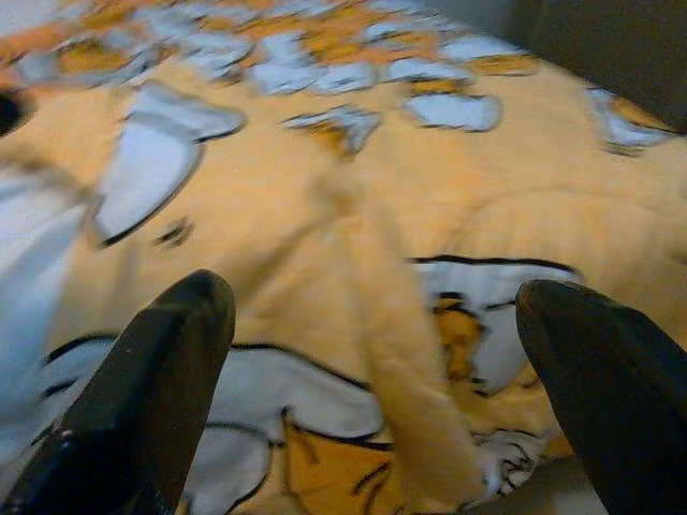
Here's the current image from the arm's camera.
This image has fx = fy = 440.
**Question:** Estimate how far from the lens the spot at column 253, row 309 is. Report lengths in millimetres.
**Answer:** 311 mm

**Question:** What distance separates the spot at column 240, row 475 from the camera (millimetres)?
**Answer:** 353 mm

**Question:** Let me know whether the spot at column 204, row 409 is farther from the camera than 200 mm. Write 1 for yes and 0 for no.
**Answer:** 0

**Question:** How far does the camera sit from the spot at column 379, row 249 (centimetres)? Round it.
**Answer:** 33 cm

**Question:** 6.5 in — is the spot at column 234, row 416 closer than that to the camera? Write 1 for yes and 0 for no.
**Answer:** 0

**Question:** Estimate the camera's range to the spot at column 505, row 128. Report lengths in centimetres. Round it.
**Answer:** 51 cm

